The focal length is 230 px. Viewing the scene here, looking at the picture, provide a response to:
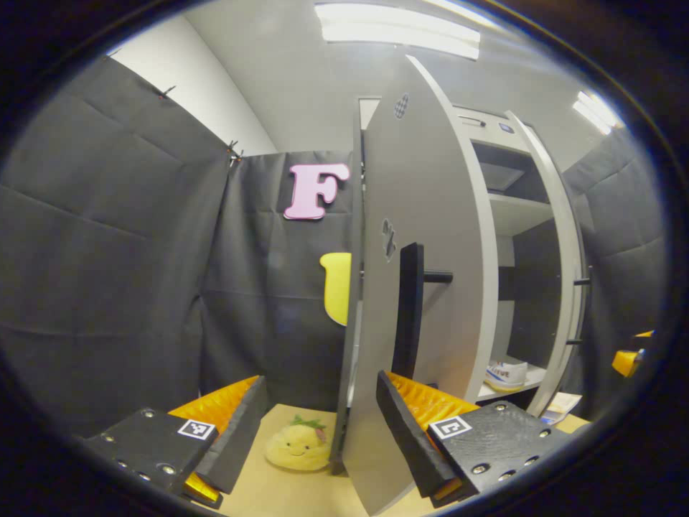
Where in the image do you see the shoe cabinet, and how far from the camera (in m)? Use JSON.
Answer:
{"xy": [514, 215], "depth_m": 0.470}

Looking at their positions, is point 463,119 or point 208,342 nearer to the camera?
point 463,119

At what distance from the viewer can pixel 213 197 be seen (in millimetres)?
991

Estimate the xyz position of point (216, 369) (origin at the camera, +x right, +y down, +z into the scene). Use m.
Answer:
(-0.585, 0.594, 0.834)

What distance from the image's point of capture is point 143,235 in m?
0.59

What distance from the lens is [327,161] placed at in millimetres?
1135

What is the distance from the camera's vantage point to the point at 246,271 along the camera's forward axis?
97.6 cm

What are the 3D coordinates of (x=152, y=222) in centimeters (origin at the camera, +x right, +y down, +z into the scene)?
(-71.2, -15.9, 62.8)

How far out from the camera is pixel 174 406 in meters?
0.55

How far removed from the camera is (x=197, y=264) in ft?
2.93

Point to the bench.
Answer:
(288, 495)

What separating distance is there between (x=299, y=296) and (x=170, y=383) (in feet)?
2.39

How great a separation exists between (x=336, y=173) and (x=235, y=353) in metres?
1.11

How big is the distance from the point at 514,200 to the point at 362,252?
0.39 meters

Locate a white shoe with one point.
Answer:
(506, 374)

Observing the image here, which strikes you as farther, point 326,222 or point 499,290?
point 326,222

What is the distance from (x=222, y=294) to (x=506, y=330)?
114.2 centimetres

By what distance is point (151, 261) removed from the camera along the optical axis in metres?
0.62

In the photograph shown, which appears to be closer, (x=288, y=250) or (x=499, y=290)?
(x=499, y=290)

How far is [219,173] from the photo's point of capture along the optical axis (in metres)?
1.03
